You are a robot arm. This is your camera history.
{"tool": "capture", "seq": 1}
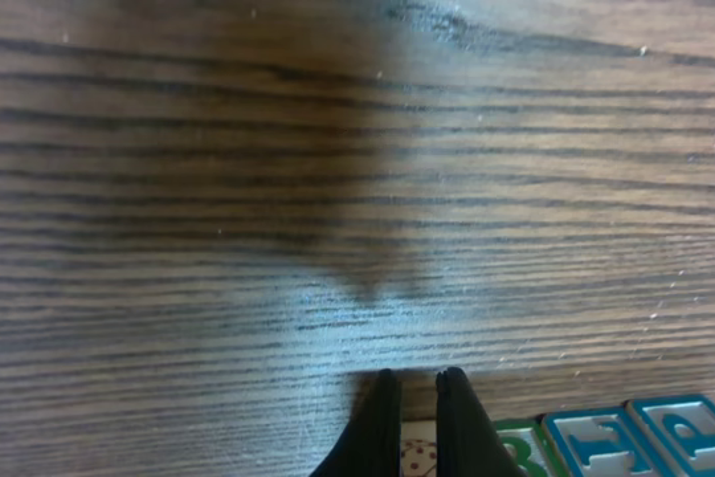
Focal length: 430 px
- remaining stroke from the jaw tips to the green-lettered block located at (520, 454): 0.014 m
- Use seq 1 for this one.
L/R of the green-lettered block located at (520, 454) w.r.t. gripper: right
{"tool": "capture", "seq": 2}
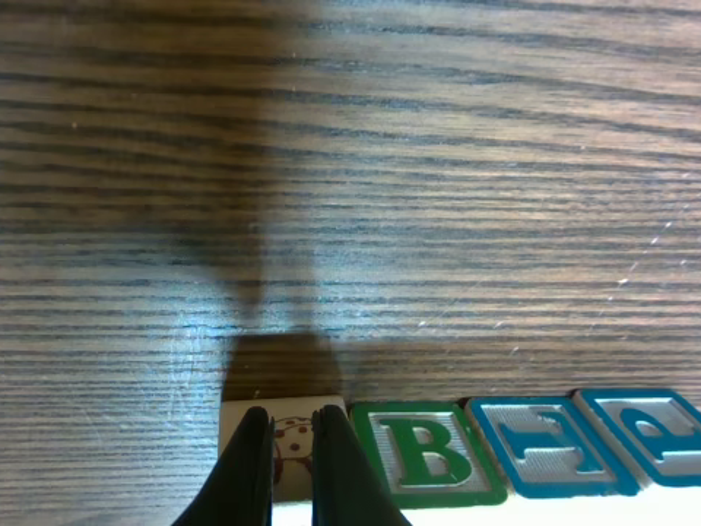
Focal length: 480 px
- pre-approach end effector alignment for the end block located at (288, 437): right: 0.001 m, down: 0.007 m
